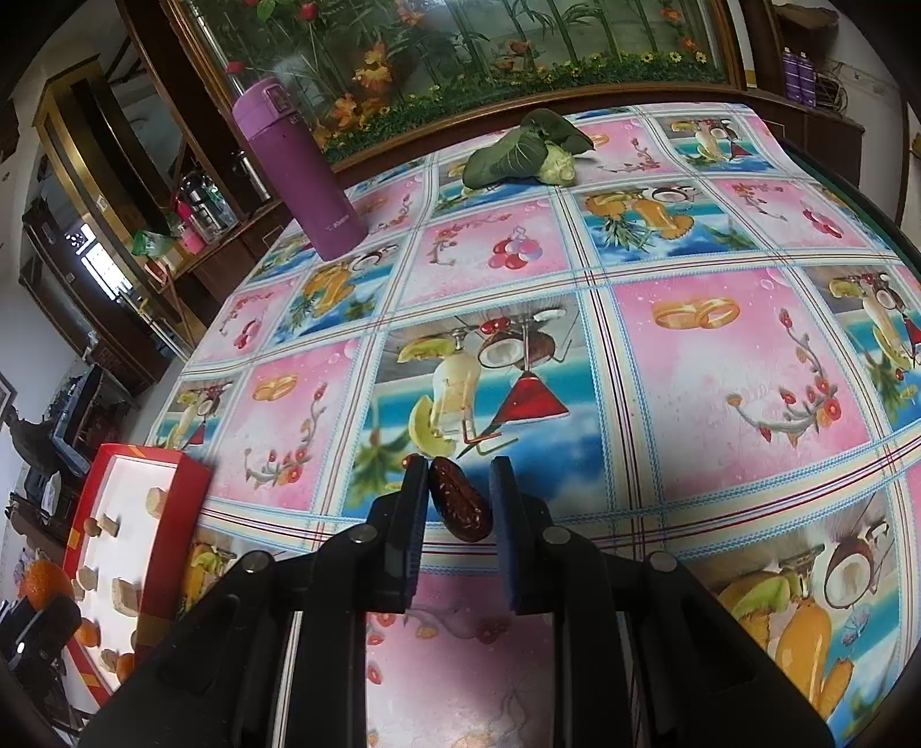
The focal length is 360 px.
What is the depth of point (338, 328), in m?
0.266
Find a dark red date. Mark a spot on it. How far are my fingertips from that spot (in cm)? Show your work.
Where the fingertips would meet: at (458, 477), depth ~ 12.9 cm
Dark red date: at (465, 512), depth ~ 11.6 cm
Forward = object depth - fingertip depth = 11.6 - 12.9 = -1.3 cm
Right of the fingertips ~ 0.2 cm
Down from the fingertips ~ 0.9 cm
Straight-line distance = sqrt(forward**2 + right**2 + down**2) = sqrt((-1.3)**2 + 0.2**2 + 0.9**2) = 1.6 cm
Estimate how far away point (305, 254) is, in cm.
42.4
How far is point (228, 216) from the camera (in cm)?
126.9
